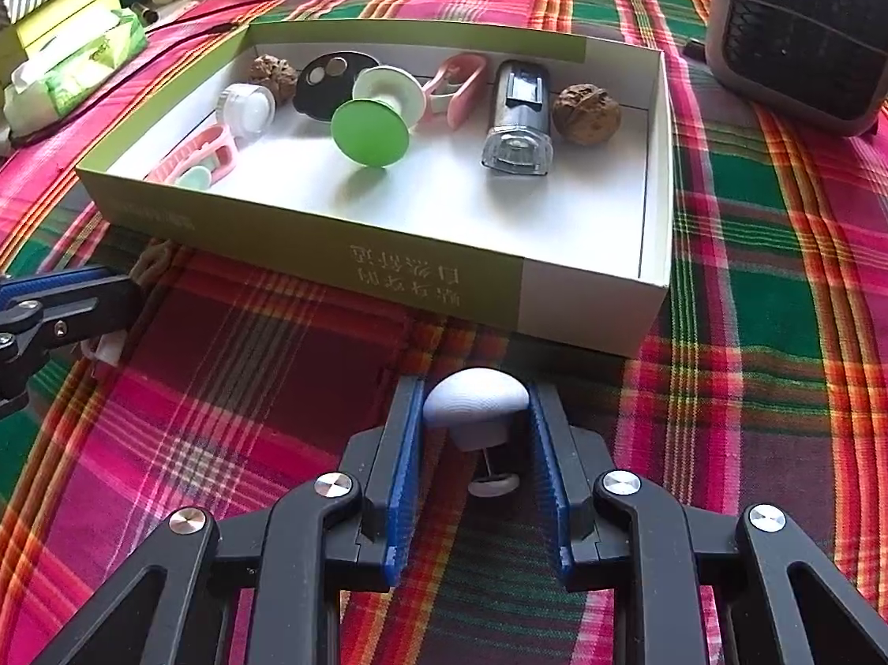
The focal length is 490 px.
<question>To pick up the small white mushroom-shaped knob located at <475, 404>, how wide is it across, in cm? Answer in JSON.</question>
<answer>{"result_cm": 2.0}</answer>
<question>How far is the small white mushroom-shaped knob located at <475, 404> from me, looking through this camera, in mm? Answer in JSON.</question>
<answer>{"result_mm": 108}</answer>
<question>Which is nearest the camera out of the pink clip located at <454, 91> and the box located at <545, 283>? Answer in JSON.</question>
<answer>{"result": "box"}</answer>
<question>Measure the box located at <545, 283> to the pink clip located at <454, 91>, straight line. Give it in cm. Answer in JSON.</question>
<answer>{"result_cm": 13.7}</answer>
